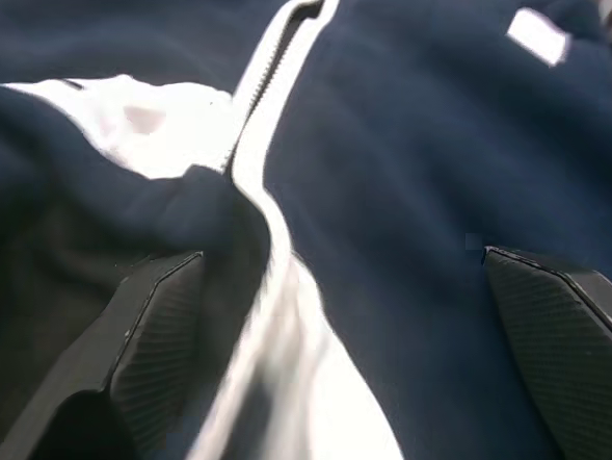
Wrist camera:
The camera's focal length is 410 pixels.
point <458, 414> or point <608, 401> farther away:
point <458, 414>
front-most of point <590, 368>, point <176, 241>:
point <590, 368>
point <28, 265> distance to camera:
91 millimeters
depth to point <383, 329>:
94 millimeters
point <91, 278> distance from viewpoint:
92 millimeters
